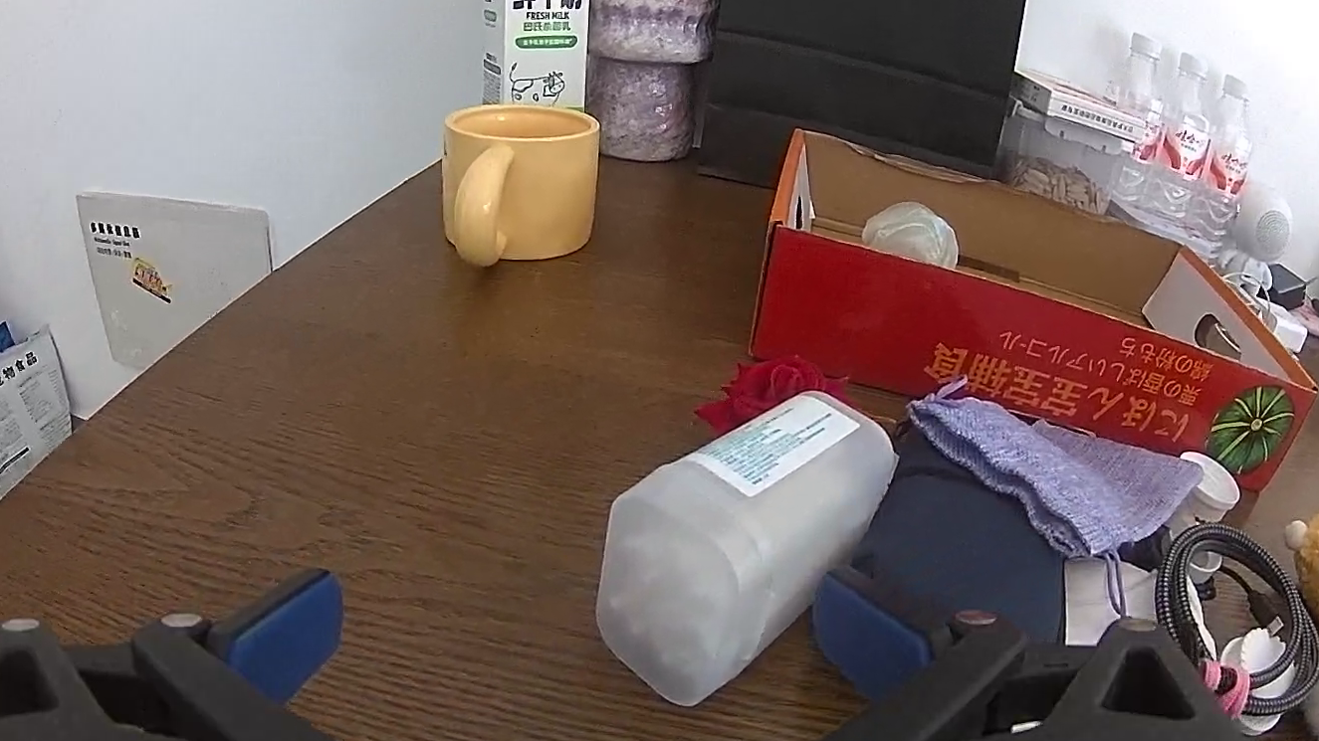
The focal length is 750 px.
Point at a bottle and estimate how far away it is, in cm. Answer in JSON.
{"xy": [744, 534], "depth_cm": 16.8}
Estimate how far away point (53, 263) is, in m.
1.090
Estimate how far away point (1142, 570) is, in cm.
21.8
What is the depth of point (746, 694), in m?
0.202
